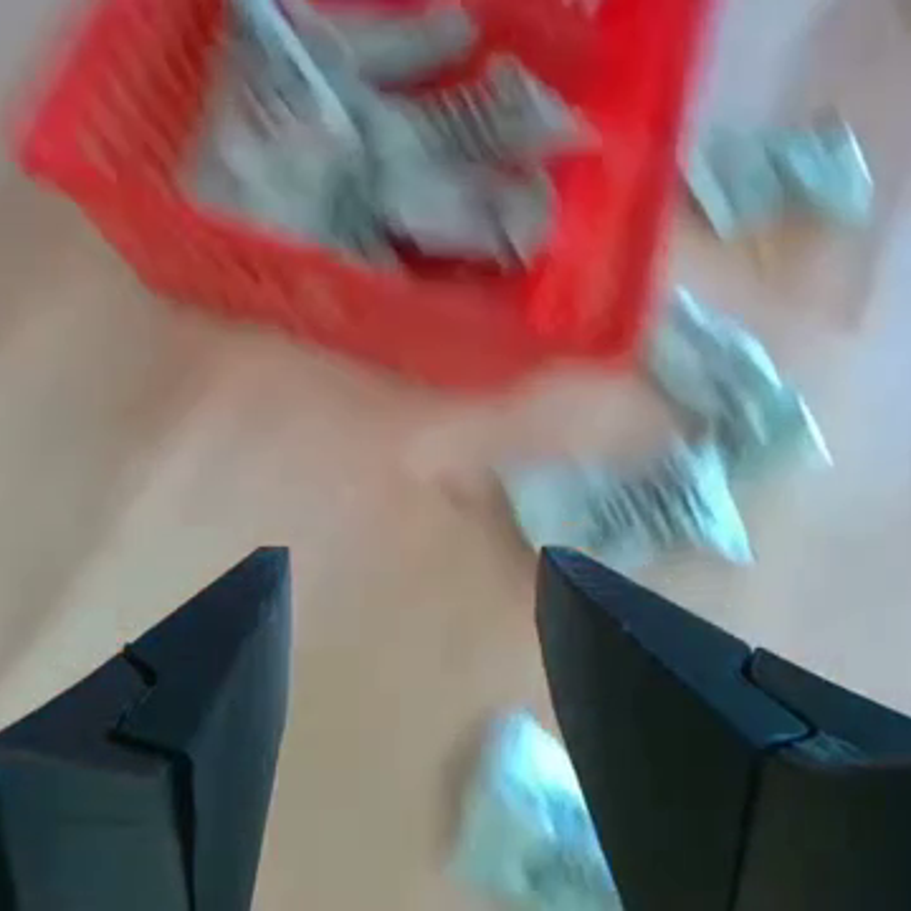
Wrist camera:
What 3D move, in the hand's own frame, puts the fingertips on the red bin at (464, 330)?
9mm right; 25mm up; 46mm forward
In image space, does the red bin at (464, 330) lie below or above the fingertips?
above
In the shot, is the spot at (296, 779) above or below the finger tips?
below
